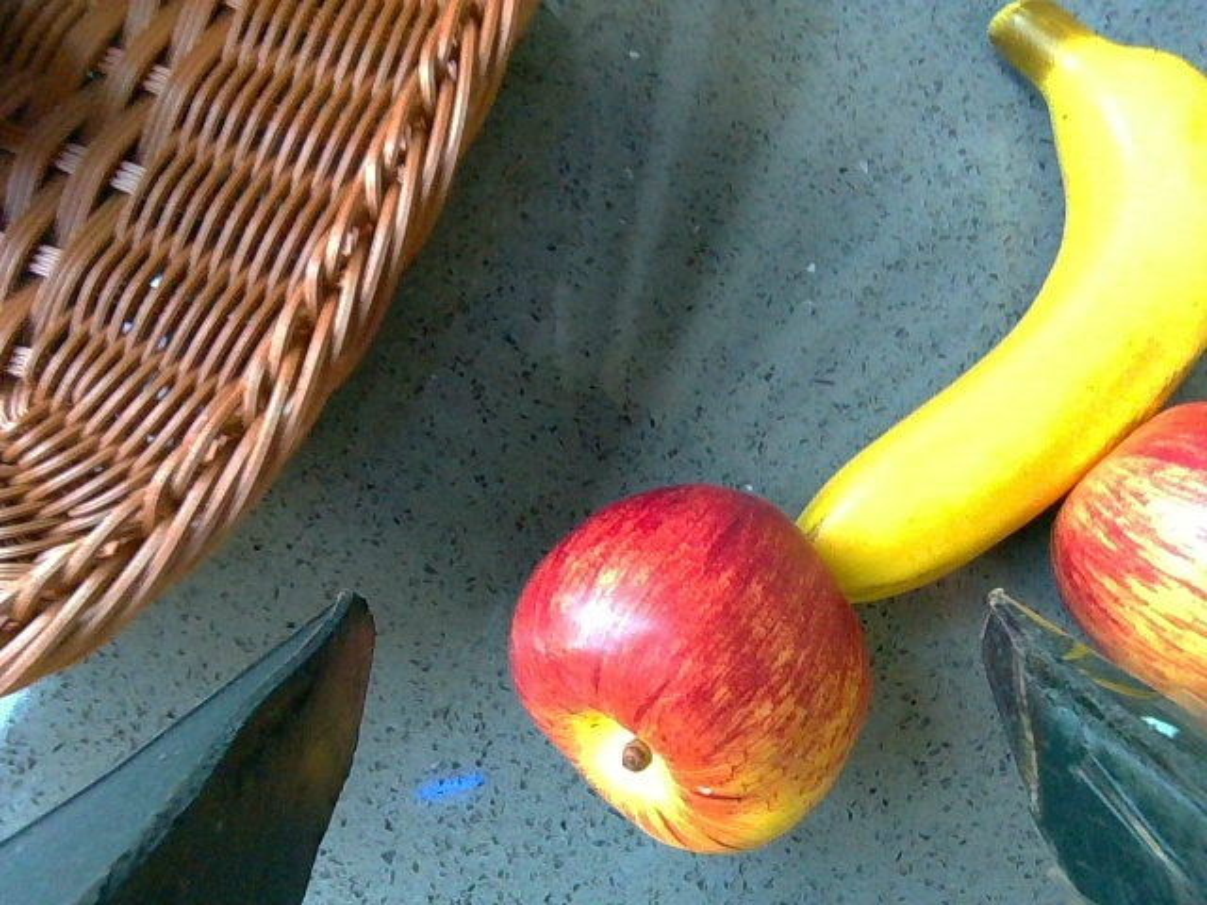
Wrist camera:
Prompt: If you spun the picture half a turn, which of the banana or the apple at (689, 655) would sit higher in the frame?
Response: the apple

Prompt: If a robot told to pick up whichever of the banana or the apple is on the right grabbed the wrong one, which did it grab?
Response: the apple

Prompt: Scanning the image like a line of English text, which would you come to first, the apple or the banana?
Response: the apple

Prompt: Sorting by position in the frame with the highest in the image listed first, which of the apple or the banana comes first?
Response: the banana

